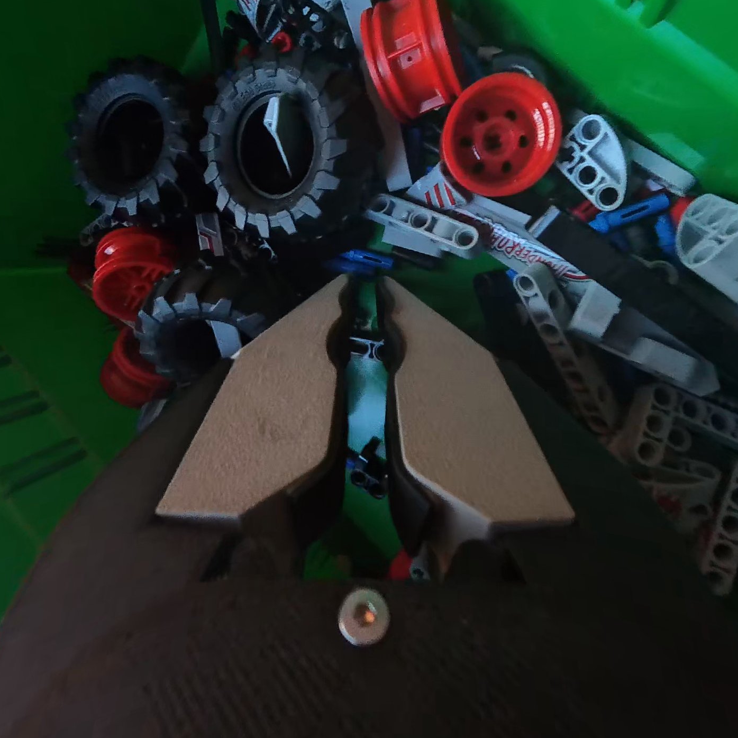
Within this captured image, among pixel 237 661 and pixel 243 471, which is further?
pixel 243 471

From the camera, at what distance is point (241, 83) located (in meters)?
0.113

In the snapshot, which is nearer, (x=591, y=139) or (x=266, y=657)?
(x=266, y=657)

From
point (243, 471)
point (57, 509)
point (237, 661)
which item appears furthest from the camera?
point (57, 509)

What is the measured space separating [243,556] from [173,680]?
0.050 ft

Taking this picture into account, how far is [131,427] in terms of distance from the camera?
169mm

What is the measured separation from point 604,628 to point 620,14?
0.337 ft

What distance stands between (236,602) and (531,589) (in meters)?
0.036

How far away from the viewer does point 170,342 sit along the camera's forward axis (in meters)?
0.135

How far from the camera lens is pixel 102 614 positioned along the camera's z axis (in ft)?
0.189

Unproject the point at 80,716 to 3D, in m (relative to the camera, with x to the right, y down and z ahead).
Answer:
(-0.029, 0.034, 0.047)

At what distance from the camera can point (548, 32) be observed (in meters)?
0.096

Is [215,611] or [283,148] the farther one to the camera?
[283,148]

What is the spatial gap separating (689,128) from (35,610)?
145 mm

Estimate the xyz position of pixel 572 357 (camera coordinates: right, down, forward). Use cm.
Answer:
(6.0, -0.4, 12.5)

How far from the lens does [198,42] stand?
0.152 m

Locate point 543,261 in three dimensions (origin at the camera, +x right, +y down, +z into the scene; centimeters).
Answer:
(5.1, -3.2, 12.1)

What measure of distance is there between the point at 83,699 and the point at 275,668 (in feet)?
0.064

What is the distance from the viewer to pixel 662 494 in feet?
0.412

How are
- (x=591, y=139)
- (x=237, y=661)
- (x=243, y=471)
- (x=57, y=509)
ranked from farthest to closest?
1. (x=57, y=509)
2. (x=591, y=139)
3. (x=243, y=471)
4. (x=237, y=661)

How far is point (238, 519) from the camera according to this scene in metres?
0.067

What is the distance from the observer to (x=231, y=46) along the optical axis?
0.478 ft

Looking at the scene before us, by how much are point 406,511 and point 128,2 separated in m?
0.178
